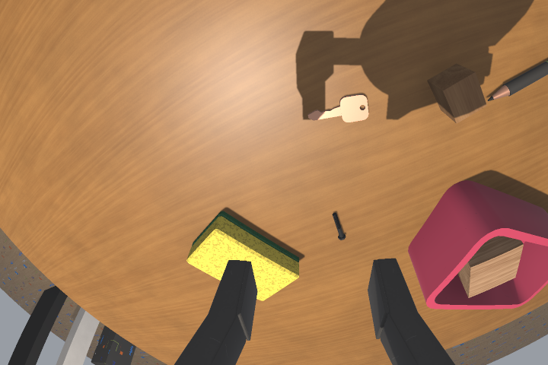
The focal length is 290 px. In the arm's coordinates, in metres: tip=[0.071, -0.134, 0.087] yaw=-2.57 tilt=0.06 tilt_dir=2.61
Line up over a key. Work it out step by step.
Key: pixel (345, 109)
Going straight down, the gripper lands at: (306, 139)
Offset right in the image: about 0.027 m
Offset up in the image: about 0.023 m
Image right, in the arm's axes = (cos(yaw), sin(yaw)) = (cos(-2.57), sin(-2.57)) = (-0.841, -0.541)
Image up, in the arm's axes = (-sin(yaw), cos(yaw)) = (0.541, -0.841)
Move = offset right * image right + offset up * image up = 0.027 * (-0.841, -0.541) + 0.023 * (0.541, -0.841) = (-0.010, -0.034) m
New position = tip + move = (0.071, -0.134) + (-0.010, -0.034) = (0.061, -0.168) m
Length of the move = sqrt((-0.010)^2 + (-0.034)^2) = 0.035 m
Lined up before the move (within 0.02 m)? 0.035 >= 0.02, so no
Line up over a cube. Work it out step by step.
Cube: pixel (492, 265)
Going straight down, the gripper lands at: (306, 139)
Offset right in the image: about 0.159 m
Offset up in the image: about -0.091 m
Image right, in the arm's axes = (cos(yaw), sin(yaw)) = (cos(-2.57), sin(-2.57)) = (-0.841, -0.541)
Image up, in the arm's axes = (-sin(yaw), cos(yaw)) = (0.541, -0.841)
Move = offset right * image right + offset up * image up = 0.159 * (-0.841, -0.541) + (-0.091) * (0.541, -0.841) = (-0.183, -0.009) m
New position = tip + move = (0.071, -0.134) + (-0.183, -0.009) = (-0.112, -0.143) m
Length of the move = sqrt((-0.183)^2 + (-0.009)^2) = 0.183 m
Lined up before the move (within 0.02 m)? 0.183 >= 0.02, so no
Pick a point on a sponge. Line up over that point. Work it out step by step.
Sponge: pixel (243, 245)
Going straight down, the gripper lands at: (306, 139)
Offset right in the image: about -0.054 m
Offset up in the image: about -0.083 m
Image right, in the arm's axes = (cos(yaw), sin(yaw)) = (cos(-2.57), sin(-2.57)) = (-0.841, -0.541)
Image up, in the arm's axes = (-sin(yaw), cos(yaw)) = (0.541, -0.841)
Move = offset right * image right + offset up * image up = -0.054 * (-0.841, -0.541) + (-0.083) * (0.541, -0.841) = (0.001, 0.099) m
New position = tip + move = (0.071, -0.134) + (0.001, 0.099) = (0.072, -0.035) m
Length of the move = sqrt(0.001^2 + 0.099^2) = 0.099 m
Lined up before the move (within 0.02 m)? 0.099 >= 0.02, so no
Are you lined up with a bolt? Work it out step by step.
Bolt: pixel (339, 227)
Going straight down, the gripper lands at: (306, 139)
Offset right in the image: about 0.027 m
Offset up in the image: about -0.083 m
Image right, in the arm's axes = (cos(yaw), sin(yaw)) = (cos(-2.57), sin(-2.57)) = (-0.841, -0.541)
Image up, in the arm's axes = (-sin(yaw), cos(yaw)) = (0.541, -0.841)
Move = offset right * image right + offset up * image up = 0.027 * (-0.841, -0.541) + (-0.083) * (0.541, -0.841) = (-0.068, 0.055) m
New position = tip + move = (0.071, -0.134) + (-0.068, 0.055) = (0.003, -0.079) m
Length of the move = sqrt((-0.068)^2 + 0.055^2) = 0.087 m
Lined up (within 0.02 m)? 0.087 >= 0.02, so no
